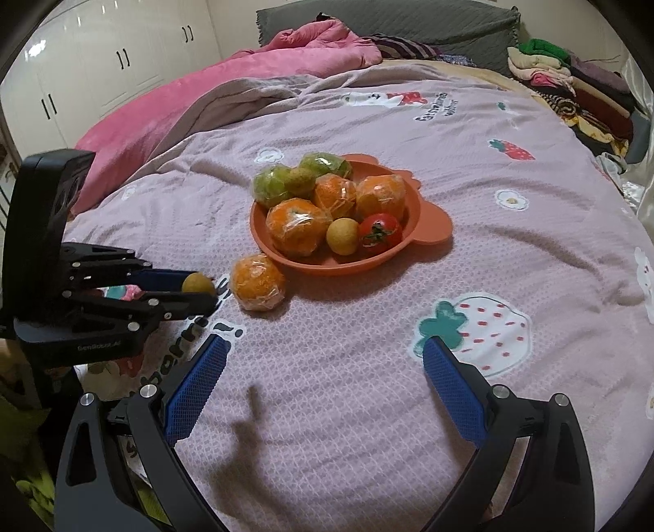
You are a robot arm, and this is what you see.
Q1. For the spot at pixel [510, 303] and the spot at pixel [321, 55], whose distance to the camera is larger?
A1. spot at pixel [321, 55]

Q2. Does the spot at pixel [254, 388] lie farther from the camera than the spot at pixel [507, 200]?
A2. no

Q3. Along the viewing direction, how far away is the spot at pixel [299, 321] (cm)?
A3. 15.1

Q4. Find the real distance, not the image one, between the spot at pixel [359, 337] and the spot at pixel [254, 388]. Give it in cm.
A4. 6.8

